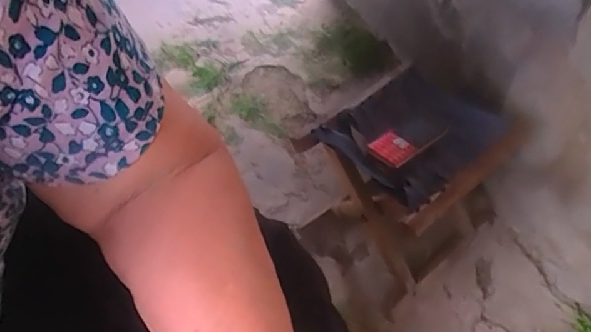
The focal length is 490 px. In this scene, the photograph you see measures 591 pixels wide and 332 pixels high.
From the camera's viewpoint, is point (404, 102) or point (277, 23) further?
point (277, 23)

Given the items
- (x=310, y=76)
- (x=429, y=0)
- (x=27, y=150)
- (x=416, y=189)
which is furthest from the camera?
(x=310, y=76)

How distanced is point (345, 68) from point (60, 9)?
989mm

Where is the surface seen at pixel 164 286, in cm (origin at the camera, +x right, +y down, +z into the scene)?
(-6.6, 6.1, 25.3)

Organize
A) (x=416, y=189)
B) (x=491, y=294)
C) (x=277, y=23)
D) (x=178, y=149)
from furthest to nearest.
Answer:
(x=277, y=23)
(x=491, y=294)
(x=416, y=189)
(x=178, y=149)

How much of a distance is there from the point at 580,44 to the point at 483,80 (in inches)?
7.44

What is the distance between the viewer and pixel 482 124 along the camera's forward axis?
2.277 ft

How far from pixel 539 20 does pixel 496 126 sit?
11.70 inches

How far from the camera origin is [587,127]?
2.466ft

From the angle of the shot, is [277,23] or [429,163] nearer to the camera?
[429,163]

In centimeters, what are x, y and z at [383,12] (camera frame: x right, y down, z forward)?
(22.0, -38.2, 122.6)

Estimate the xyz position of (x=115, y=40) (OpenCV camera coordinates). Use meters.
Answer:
(-0.087, -0.061, 0.245)

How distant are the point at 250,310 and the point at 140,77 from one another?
13.1 centimetres

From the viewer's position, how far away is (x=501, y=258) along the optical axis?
828 millimetres

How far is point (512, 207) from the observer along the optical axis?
2.860ft

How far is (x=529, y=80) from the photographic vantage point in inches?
33.91

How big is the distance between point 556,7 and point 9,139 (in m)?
0.86

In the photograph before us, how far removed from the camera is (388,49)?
1255 mm

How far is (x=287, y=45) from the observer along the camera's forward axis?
127.4 cm

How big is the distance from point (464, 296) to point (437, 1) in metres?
0.61

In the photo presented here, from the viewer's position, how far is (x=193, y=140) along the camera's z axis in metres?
0.28

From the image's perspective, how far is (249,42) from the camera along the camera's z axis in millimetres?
1263

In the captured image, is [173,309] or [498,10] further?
[498,10]
